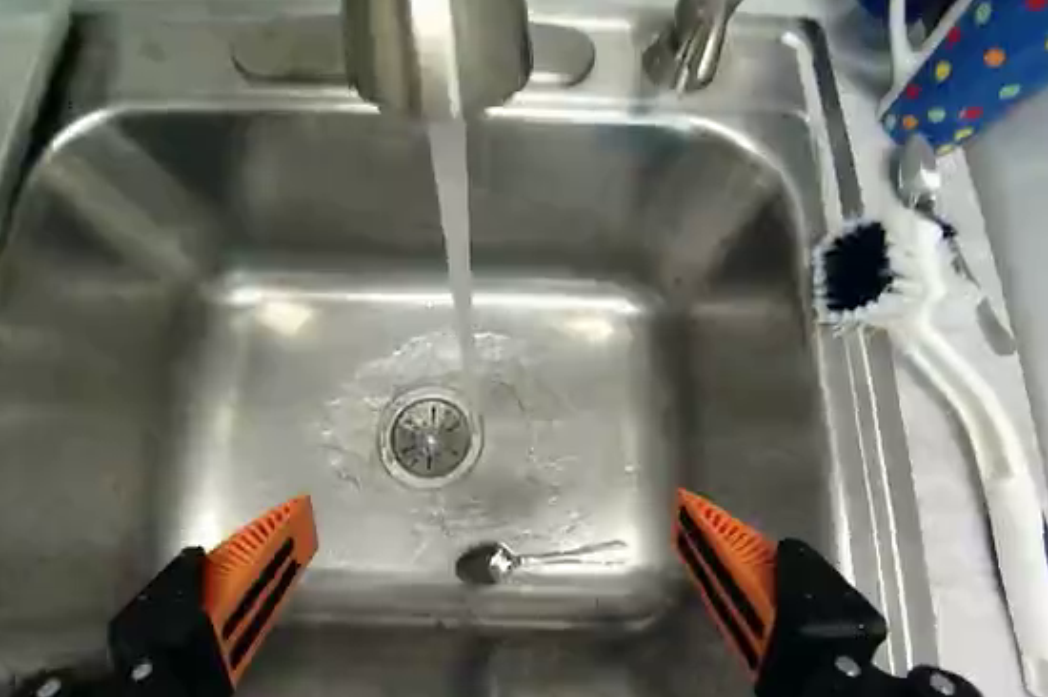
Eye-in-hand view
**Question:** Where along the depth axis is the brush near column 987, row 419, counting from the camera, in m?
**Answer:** 0.259 m

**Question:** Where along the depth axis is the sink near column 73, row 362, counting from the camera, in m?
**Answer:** 0.336 m

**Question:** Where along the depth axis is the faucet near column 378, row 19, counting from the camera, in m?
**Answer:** 0.115 m

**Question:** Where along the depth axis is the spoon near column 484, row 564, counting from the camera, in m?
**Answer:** 0.462 m

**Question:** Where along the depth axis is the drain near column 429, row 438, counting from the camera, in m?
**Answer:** 0.493 m

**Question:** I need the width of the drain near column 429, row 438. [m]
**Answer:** 0.099 m

